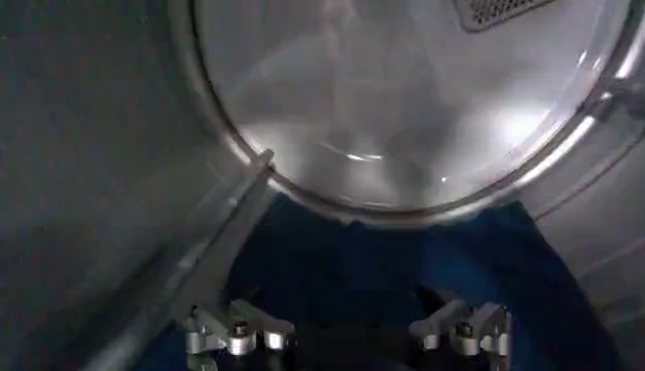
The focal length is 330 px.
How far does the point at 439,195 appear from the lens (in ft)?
1.651

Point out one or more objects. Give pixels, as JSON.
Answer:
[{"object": "metal drum paddle", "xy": [217, 252]}]

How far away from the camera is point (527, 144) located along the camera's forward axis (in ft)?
1.515
